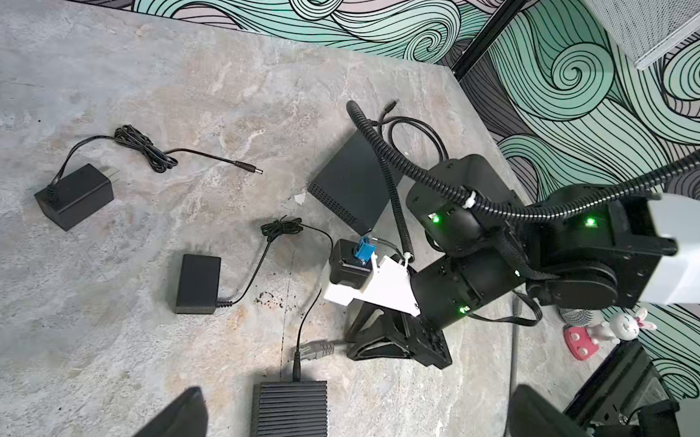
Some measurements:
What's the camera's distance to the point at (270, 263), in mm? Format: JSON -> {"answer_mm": 380}
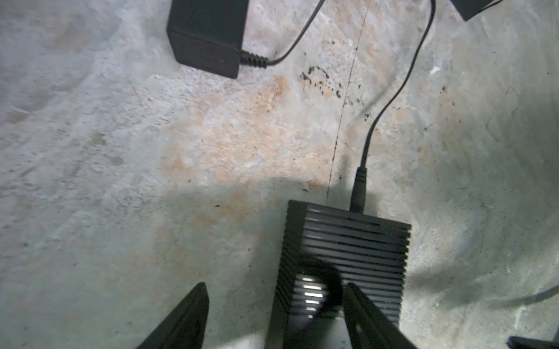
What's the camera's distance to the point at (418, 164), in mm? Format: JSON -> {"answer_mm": 150}
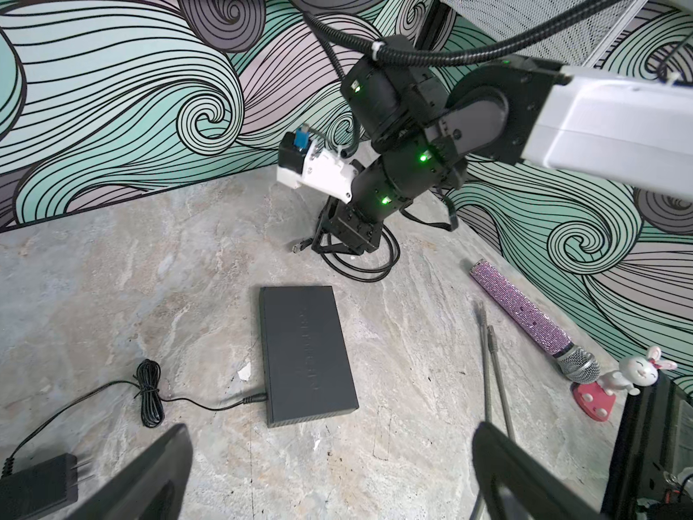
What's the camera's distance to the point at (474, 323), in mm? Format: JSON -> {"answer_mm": 508}
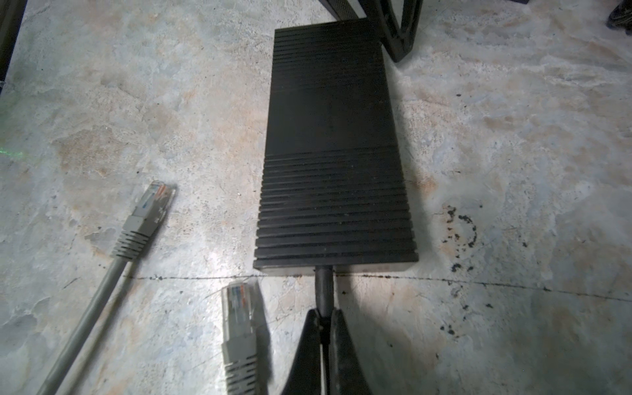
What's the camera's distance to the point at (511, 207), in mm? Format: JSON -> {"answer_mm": 115}
